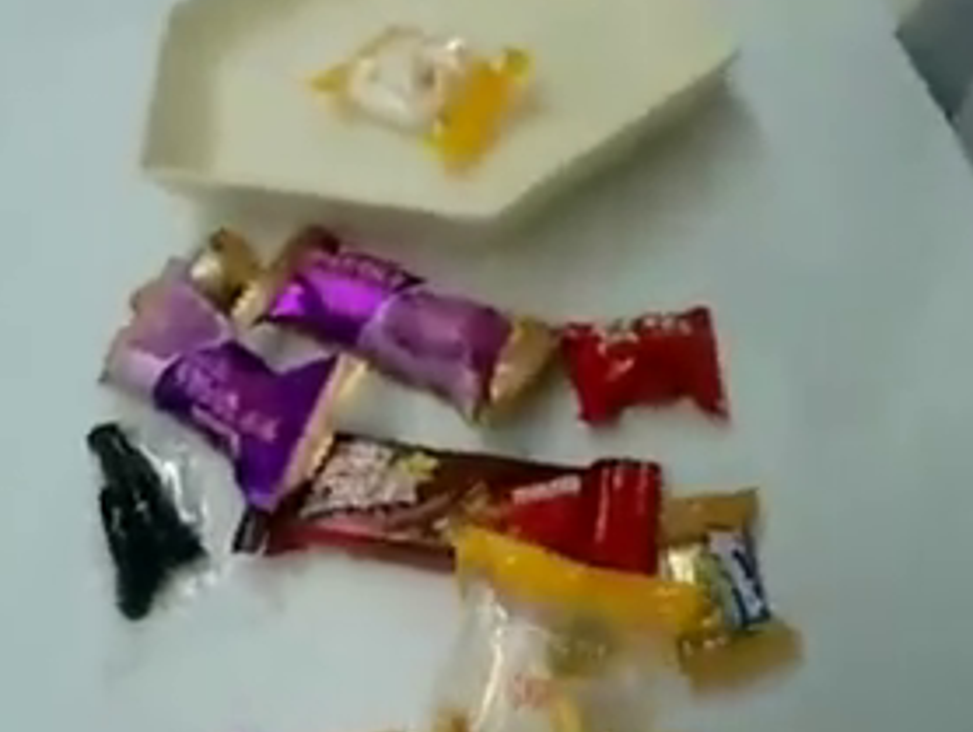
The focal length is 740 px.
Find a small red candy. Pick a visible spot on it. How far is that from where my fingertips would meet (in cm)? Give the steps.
Where the fingertips would meet: at (486, 708), depth ≈ 12.4 cm
Small red candy: at (642, 362), depth ≈ 18.2 cm
Ahead = object depth − fingertip depth = 18.2 − 12.4 = 5.8 cm
Right of the fingertips ≈ 3.8 cm
Down from the fingertips ≈ -6.6 cm
Total distance = √(ahead² + right² + down²) = √(5.8² + 3.8² + (-6.6)²) = 9.6 cm
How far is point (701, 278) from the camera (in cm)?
20.9
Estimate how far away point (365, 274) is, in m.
0.190
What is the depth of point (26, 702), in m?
0.155
